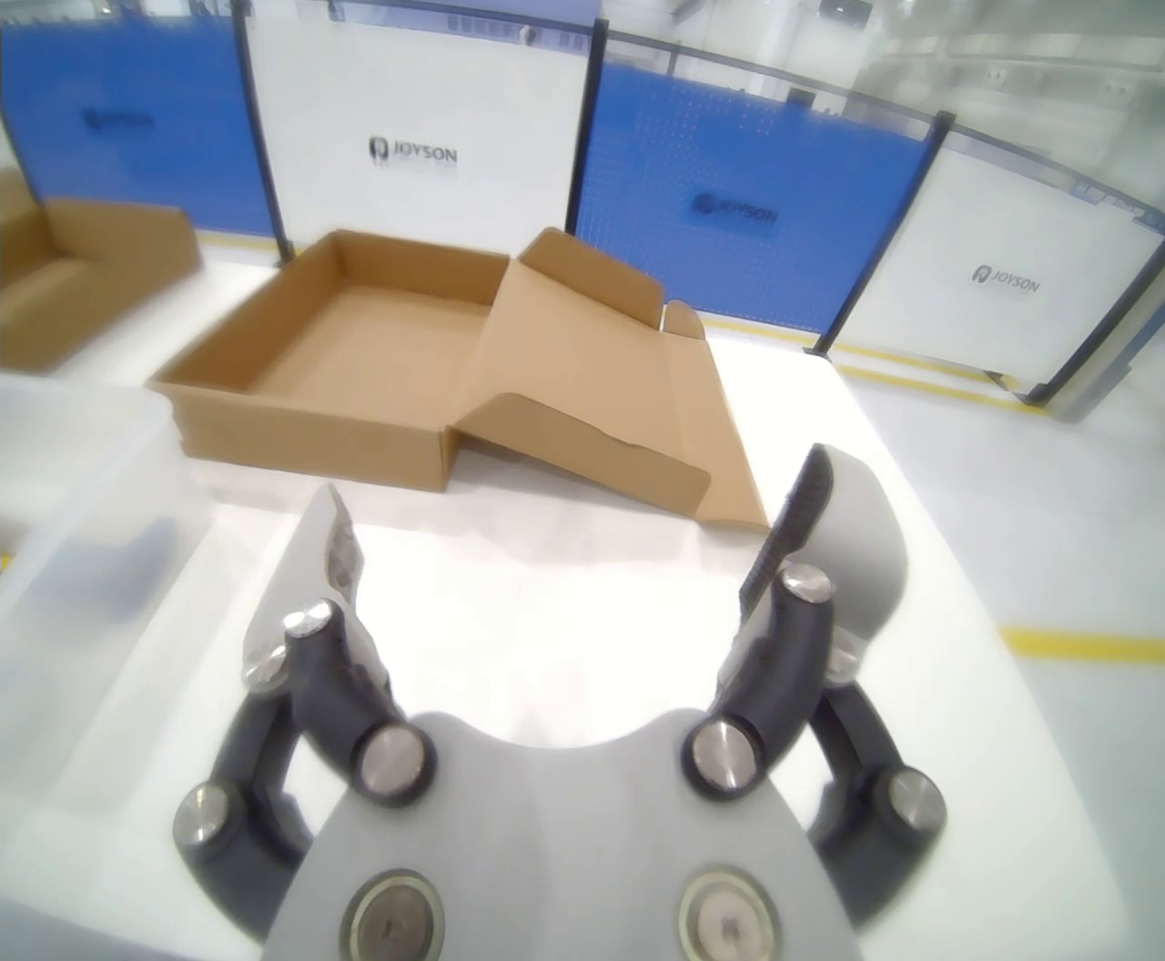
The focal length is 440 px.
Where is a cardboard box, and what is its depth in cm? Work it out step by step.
Location: (374, 351)
Opposite edges: (217, 328), (720, 386)
Size in pixels = √((720 − 217)² + (386 − 328)²) = 506 px
True size ≈ 49.0 cm
Distance from the camera = focal length × true size / size in pixels = 440 × 49.0 / 506 = 42.6 cm
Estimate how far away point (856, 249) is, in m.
2.126
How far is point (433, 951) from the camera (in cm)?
4.3
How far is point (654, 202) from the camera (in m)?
2.031
